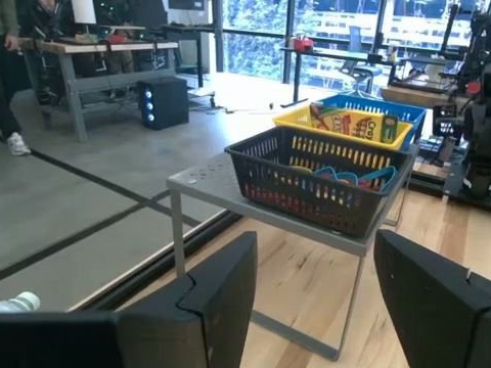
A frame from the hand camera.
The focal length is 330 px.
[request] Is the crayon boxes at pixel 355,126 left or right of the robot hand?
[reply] Right, as far as I can tell.
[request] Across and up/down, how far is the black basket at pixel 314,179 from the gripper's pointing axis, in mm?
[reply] It's 9 millimeters to the right and 32 millimeters down.
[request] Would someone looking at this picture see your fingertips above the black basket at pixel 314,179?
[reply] No.
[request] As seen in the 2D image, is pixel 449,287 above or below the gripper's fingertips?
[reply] In the 2D image, pixel 449,287 is below the gripper's fingertips.
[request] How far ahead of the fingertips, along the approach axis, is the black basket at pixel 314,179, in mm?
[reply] The black basket at pixel 314,179: 162 millimeters.
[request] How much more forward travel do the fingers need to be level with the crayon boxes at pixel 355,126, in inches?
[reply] Estimated 13.6 inches.
